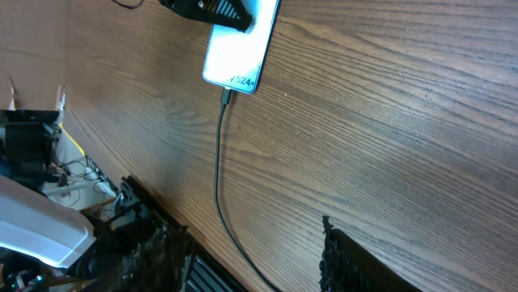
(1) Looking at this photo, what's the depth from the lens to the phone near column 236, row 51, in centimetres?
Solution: Approx. 35.0 cm
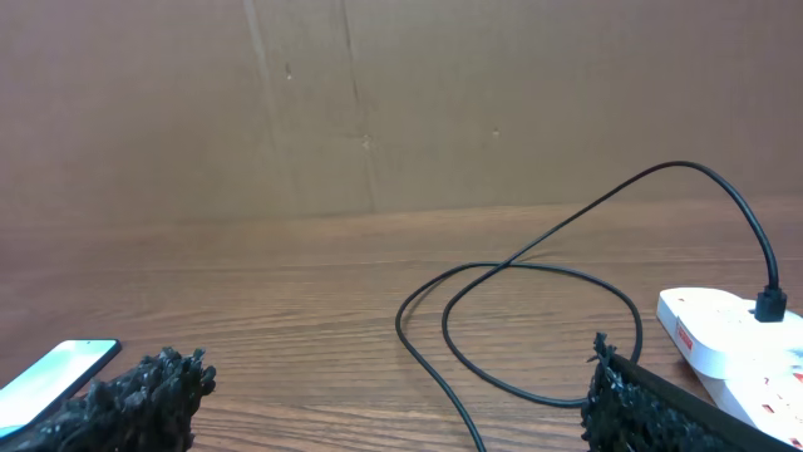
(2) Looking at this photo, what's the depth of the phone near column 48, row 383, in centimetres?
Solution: Approx. 37.7 cm
